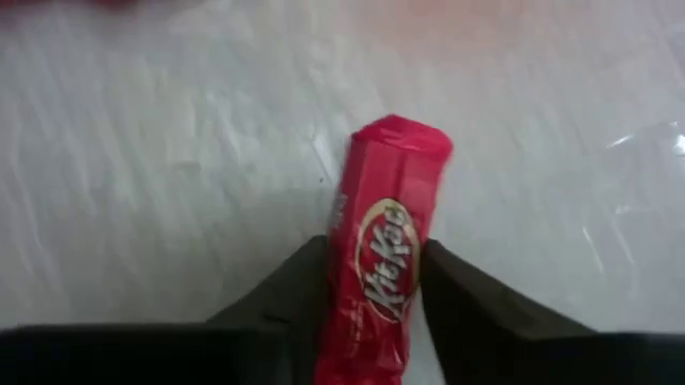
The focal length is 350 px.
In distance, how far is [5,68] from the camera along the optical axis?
0.096 m

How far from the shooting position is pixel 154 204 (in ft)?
0.326

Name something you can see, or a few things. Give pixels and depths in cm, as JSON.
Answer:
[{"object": "red KitKat", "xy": [382, 271], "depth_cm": 8.8}]

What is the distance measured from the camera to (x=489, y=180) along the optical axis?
11.6cm

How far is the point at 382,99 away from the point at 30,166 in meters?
0.104

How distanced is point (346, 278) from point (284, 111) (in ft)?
0.178

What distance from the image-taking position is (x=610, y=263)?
0.121 m

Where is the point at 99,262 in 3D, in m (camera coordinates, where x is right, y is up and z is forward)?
(-0.068, -0.019, 0.096)

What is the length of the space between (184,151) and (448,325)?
8.7 cm

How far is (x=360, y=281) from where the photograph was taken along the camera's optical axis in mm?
87

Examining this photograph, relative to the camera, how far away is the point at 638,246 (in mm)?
124

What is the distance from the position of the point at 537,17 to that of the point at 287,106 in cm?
9.6

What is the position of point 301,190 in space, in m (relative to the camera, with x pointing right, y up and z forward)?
(-0.013, 0.001, 0.106)

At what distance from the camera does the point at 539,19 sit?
123mm

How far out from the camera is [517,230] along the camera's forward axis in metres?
0.117
